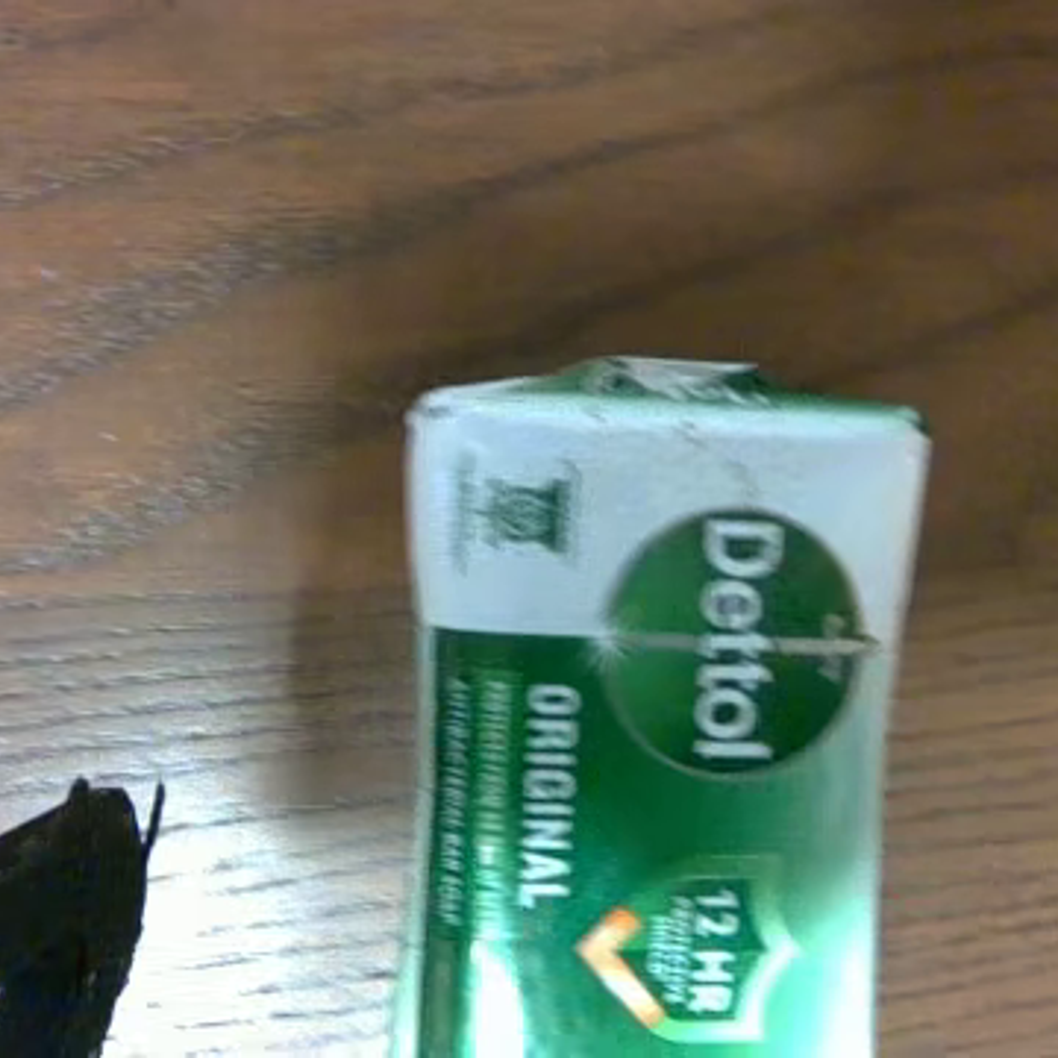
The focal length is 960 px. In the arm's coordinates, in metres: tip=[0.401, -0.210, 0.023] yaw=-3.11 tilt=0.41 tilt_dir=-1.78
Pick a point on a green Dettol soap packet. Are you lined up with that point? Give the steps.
Green Dettol soap packet: at (662, 733)
Where the gripper would land: (605, 868)
Error right in the picture ≈ 0.005 m
Error up in the picture ≈ 0.015 m
Picture right, in the arm's axes = (cos(yaw), sin(yaw)) = (cos(-3.11), sin(-3.11)) = (-1.000, -0.032)
Picture up, in the arm's axes = (-sin(yaw), cos(yaw)) = (0.032, -1.000)
Move = error right · picture right + error up · picture up = 0.005 · (-1.000, -0.032) + 0.015 · (0.032, -1.000) = (-0.005, -0.015) m
Goal = tip + move = (0.401, -0.210) + (-0.005, -0.015) = (0.396, -0.225) m
Distance to move = √((-0.005)² + (-0.015)²) = 0.016 m
Lined up (within 0.02 m)? 0.016 < 0.02, so yes
